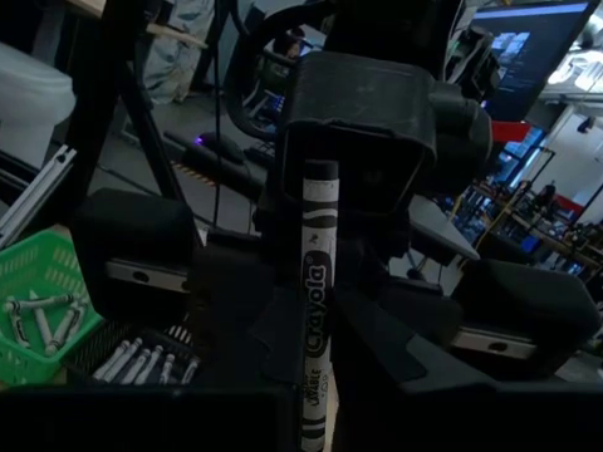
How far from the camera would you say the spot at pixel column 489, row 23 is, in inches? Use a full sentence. The range from the camera to the spot at pixel column 489, row 23 is 38.8 in.
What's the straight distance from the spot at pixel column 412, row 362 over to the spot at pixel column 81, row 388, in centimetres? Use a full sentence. Taking depth into account, the spot at pixel column 412, row 362 and the spot at pixel column 81, row 388 are 4.9 cm apart.
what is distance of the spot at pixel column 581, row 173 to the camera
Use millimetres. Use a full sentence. The depth of the spot at pixel column 581, row 173 is 4566 mm.
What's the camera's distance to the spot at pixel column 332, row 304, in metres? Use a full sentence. The camera is separated from the spot at pixel column 332, row 304 by 0.099 m.
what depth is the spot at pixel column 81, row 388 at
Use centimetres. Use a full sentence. The camera is separated from the spot at pixel column 81, row 388 by 3.4 cm.
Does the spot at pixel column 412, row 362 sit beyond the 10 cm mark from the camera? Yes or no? no
